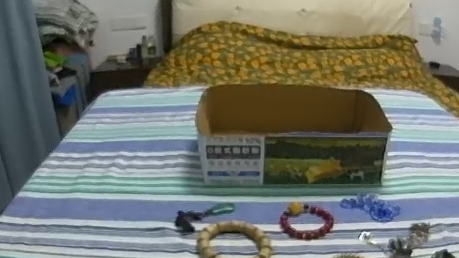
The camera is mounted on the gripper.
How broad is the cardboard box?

Just about 274 mm.

